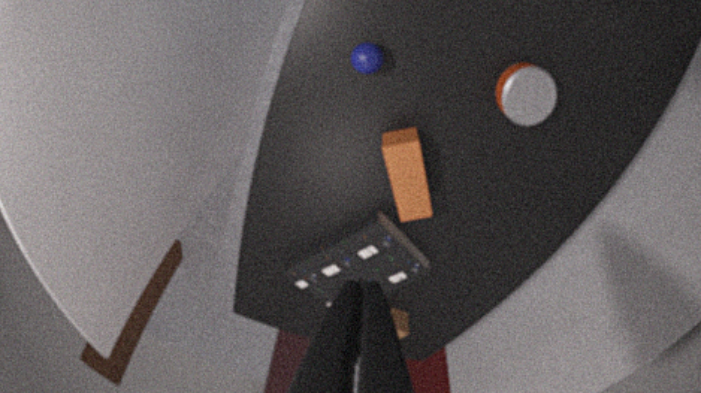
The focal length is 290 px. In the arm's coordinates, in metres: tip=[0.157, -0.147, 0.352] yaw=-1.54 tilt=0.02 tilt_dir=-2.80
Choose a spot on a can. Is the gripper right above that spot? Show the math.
Can: pixel (526, 93)
Spot straight below the gripper: (379, 87)
Offset right in the picture: about 0.194 m
Offset up in the picture: about 0.011 m, after correcting for the viewing angle (in raw pixels, the point is below the landing spot)
Picture right, in the arm's axes = (cos(yaw), sin(yaw)) = (cos(-1.54), sin(-1.54)) = (0.031, -1.000)
Picture up, in the arm's axes = (-sin(yaw), cos(yaw)) = (1.000, 0.031)
Move = offset right * picture right + offset up * picture up = 0.194 * (0.031, -1.000) + 0.011 * (1.000, 0.031) = (0.017, -0.194) m
New position = tip + move = (0.157, -0.147) + (0.017, -0.194) = (0.174, -0.341) m
Distance to move = sqrt(0.017^2 + (-0.194)^2) = 0.195 m
Lined up (within 0.02 m)? 0.195 >= 0.02, so no
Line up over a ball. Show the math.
Ball: pixel (366, 59)
Spot straight below the gripper: (379, 87)
Offset right in the picture: about -0.014 m
Offset up in the picture: about 0.046 m
Picture right, in the arm's axes = (cos(yaw), sin(yaw)) = (cos(-1.54), sin(-1.54)) = (0.031, -1.000)
Picture up, in the arm's axes = (-sin(yaw), cos(yaw)) = (1.000, 0.031)
Move = offset right * picture right + offset up * picture up = -0.014 * (0.031, -1.000) + 0.046 * (1.000, 0.031) = (0.046, 0.015) m
New position = tip + move = (0.157, -0.147) + (0.046, 0.015) = (0.203, -0.132) m
Distance to move = sqrt(0.046^2 + 0.015^2) = 0.048 m
Lined up already (within 0.02 m)? 0.048 >= 0.02, so no
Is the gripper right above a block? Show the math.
Block: pixel (407, 174)
Spot straight below the gripper: (379, 87)
Offset right in the picture: about 0.038 m
Offset up in the picture: about -0.107 m
Picture right, in the arm's axes = (cos(yaw), sin(yaw)) = (cos(-1.54), sin(-1.54)) = (0.031, -1.000)
Picture up, in the arm's axes = (-sin(yaw), cos(yaw)) = (1.000, 0.031)
Move = offset right * picture right + offset up * picture up = 0.038 * (0.031, -1.000) + (-0.107) * (1.000, 0.031) = (-0.106, -0.041) m
New position = tip + move = (0.157, -0.147) + (-0.106, -0.041) = (0.051, -0.188) m
Distance to move = sqrt((-0.106)^2 + (-0.041)^2) = 0.114 m
Lined up (within 0.02 m)? 0.114 >= 0.02, so no
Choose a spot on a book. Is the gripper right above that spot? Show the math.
Book: pixel (359, 257)
Spot straight below the gripper: (379, 87)
Offset right in the picture: about -0.038 m
Offset up in the picture: about -0.288 m
Picture right, in the arm's axes = (cos(yaw), sin(yaw)) = (cos(-1.54), sin(-1.54)) = (0.031, -1.000)
Picture up, in the arm's axes = (-sin(yaw), cos(yaw)) = (1.000, 0.031)
Move = offset right * picture right + offset up * picture up = -0.038 * (0.031, -1.000) + (-0.288) * (1.000, 0.031) = (-0.289, 0.029) m
New position = tip + move = (0.157, -0.147) + (-0.289, 0.029) = (-0.132, -0.118) m
Distance to move = sqrt((-0.289)^2 + 0.029^2) = 0.290 m
Lined up (within 0.02 m)? 0.290 >= 0.02, so no
